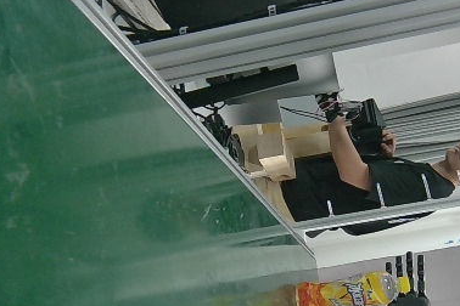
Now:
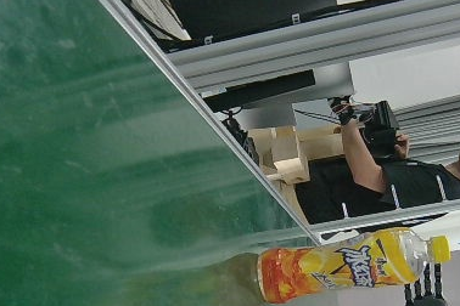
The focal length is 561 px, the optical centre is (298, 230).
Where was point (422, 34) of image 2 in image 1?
[401, 28]
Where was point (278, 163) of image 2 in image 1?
[263, 160]
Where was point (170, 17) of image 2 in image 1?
[152, 8]
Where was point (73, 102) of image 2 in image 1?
[19, 84]
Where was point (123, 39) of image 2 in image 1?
[81, 22]
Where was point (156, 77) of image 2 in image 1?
[119, 63]
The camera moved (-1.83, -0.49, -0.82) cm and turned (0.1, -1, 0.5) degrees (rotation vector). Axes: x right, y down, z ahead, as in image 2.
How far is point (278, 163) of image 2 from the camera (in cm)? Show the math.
Match in image 1: (263, 160)
Lens distortion: small
Corrected for the turn = (263, 160) rotated by (-0.1, 1, -0.5) degrees = (272, 161)
Shift in x = 272 - 278 = -6 px, too small to triangulate
Depth ≈ 201.8 cm
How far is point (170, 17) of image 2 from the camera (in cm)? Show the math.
Match in image 1: (152, 8)
Lens distortion: small
Corrected for the turn = (152, 8) rotated by (-0.1, 1, -0.5) degrees = (161, 11)
Shift in x = 161 - 170 = -9 px, too small to triangulate
Depth ≈ 127.9 cm
